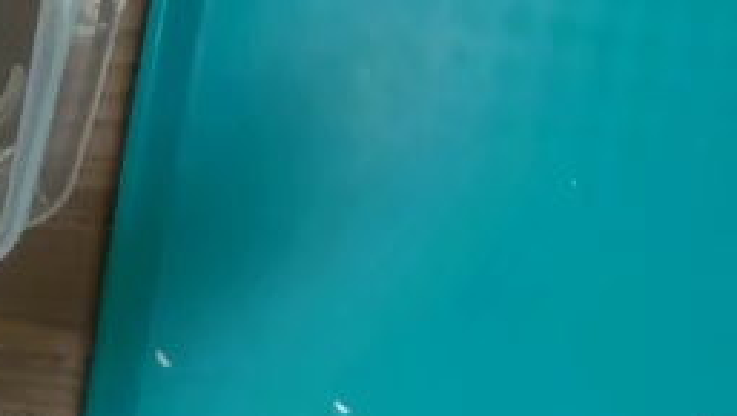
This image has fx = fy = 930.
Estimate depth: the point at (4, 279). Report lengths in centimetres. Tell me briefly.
Close to 31.4 cm.
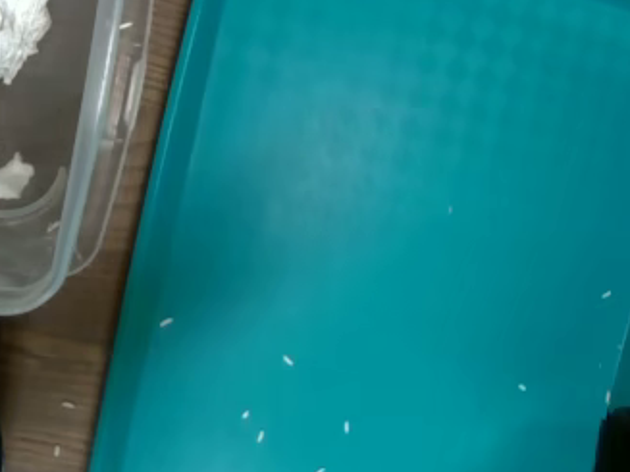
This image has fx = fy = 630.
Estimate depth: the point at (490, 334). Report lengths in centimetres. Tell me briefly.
Close to 35.8 cm.
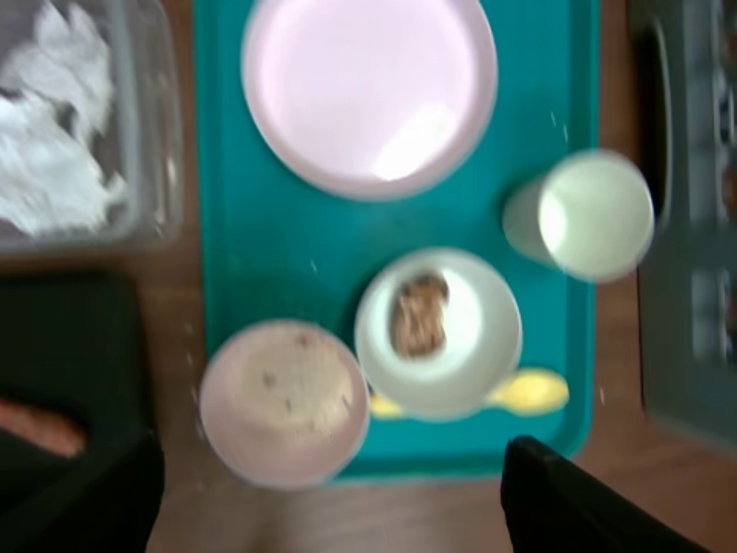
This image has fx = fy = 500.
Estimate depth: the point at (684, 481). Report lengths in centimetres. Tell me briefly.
Close to 44.6 cm.
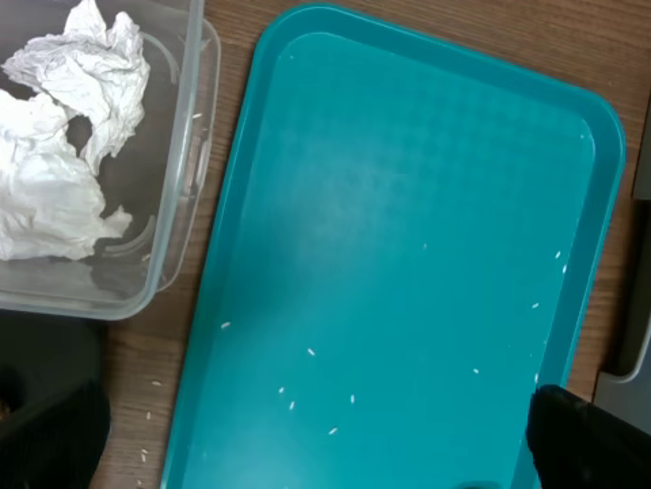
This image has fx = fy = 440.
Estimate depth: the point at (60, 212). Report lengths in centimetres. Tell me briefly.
Close to 26.4 cm.
